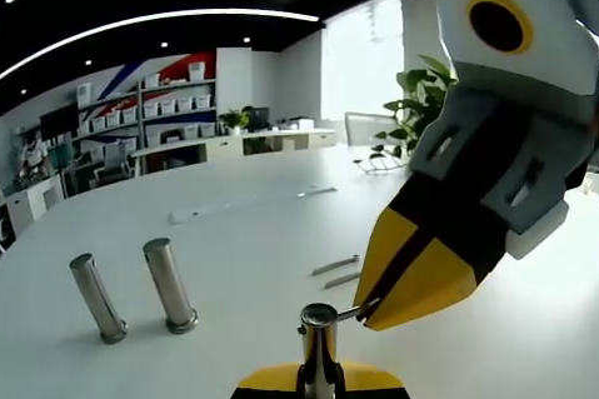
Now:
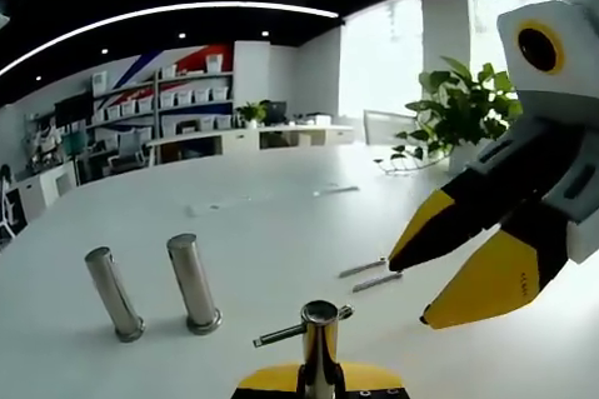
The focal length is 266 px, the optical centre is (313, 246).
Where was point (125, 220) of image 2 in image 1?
[110, 230]
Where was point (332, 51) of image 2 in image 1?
[313, 55]
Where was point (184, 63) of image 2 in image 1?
[167, 72]
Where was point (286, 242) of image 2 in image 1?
[263, 244]
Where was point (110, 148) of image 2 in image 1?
[96, 160]
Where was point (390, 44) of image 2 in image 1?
[371, 45]
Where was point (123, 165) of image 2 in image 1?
[109, 177]
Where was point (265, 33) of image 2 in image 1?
[247, 39]
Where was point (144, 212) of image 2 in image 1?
[128, 221]
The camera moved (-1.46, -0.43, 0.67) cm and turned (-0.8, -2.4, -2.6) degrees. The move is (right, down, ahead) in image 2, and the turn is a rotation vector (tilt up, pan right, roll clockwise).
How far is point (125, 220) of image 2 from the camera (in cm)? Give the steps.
In image 1: (110, 230)
Lens distortion: too large to triangulate
Depth ≈ 34.0 cm
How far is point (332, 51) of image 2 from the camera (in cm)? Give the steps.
In image 1: (313, 55)
Lens distortion: too large to triangulate
Depth ≈ 377.2 cm
